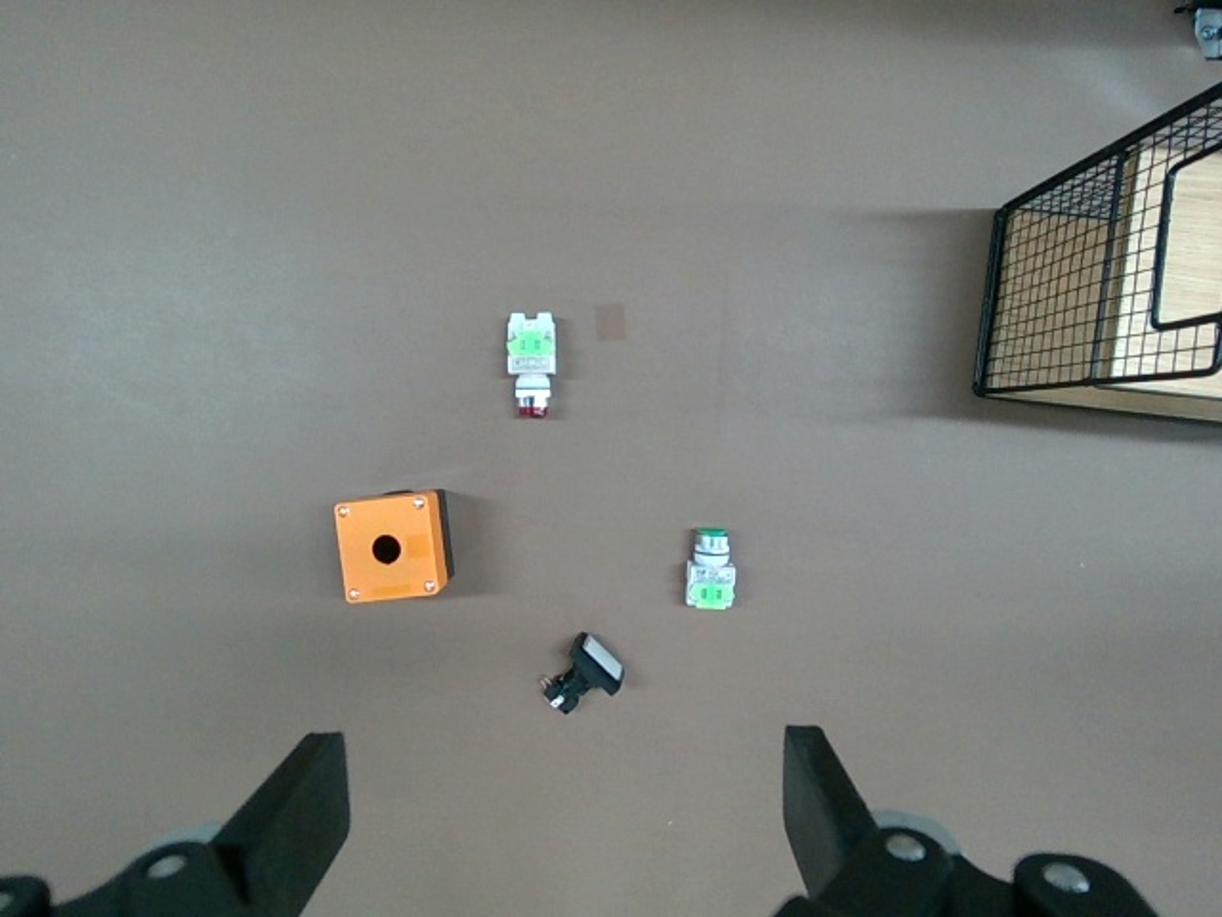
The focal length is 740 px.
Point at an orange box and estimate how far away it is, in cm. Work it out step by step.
Position in the image: (392, 535)
Edge pixels: (340, 552), (446, 540)
Apparent size = sqrt((446 - 340)^2 + (552 - 540)^2) = 107 px
Physical size ≈ 8.0 cm
Depth = focal length * physical size / apparent size = 740 * 8.0 / 107 = 55.3 cm
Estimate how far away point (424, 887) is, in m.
0.64
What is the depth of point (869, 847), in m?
0.11
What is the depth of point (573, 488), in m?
0.62
